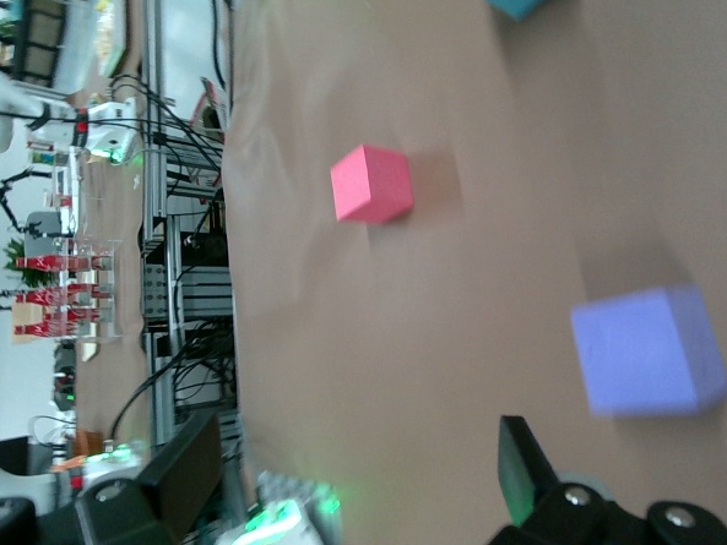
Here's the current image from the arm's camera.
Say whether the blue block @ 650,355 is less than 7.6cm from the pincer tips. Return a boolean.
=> false
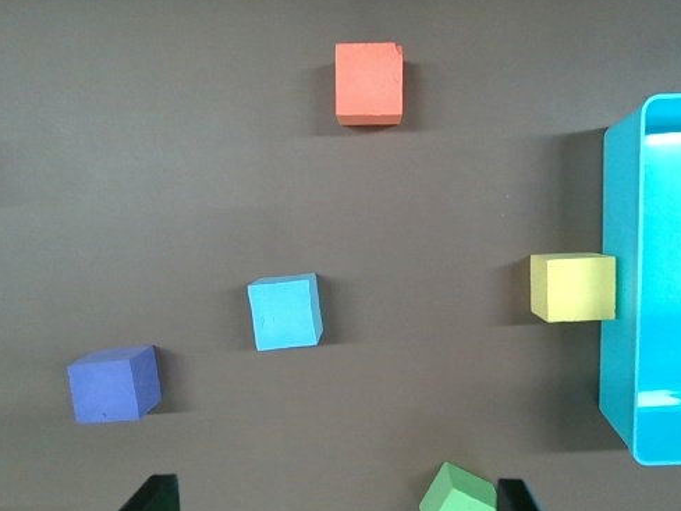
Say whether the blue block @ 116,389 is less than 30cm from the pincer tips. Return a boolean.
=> false
